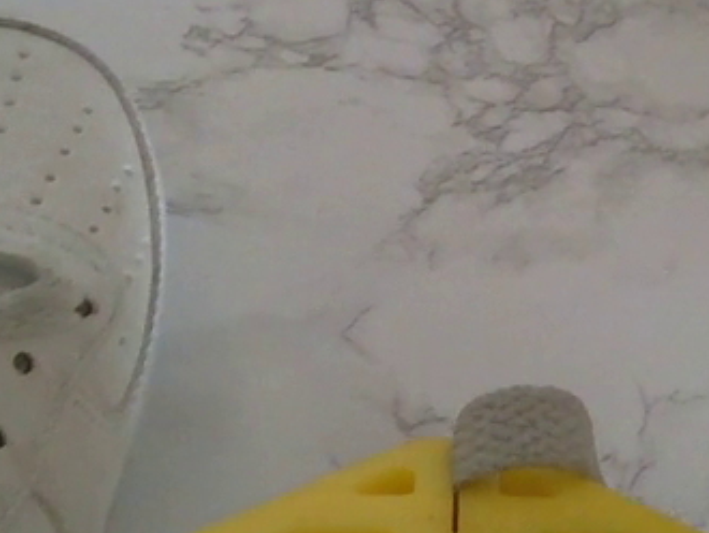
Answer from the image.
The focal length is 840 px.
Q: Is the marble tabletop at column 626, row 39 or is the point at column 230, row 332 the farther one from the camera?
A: The marble tabletop at column 626, row 39.
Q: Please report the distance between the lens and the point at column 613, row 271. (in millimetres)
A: About 300 mm.
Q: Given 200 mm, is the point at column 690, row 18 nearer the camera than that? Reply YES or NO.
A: NO.
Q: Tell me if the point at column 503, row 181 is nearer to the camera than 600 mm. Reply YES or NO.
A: YES.
